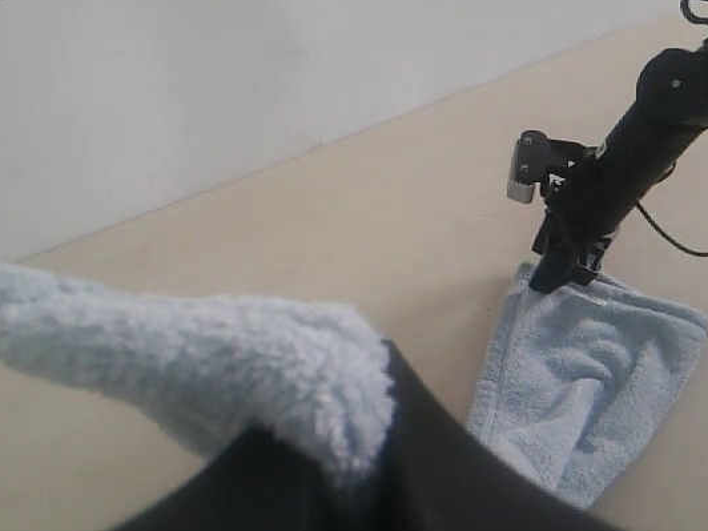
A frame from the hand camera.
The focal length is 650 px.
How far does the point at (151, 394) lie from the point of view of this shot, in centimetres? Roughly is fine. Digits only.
10
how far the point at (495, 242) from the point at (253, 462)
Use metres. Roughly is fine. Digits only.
0.68
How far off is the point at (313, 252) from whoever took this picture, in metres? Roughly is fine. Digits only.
0.74
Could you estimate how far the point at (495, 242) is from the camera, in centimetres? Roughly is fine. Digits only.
73
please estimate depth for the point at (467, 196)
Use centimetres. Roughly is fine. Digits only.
79
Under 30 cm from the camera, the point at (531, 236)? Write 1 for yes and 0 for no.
0
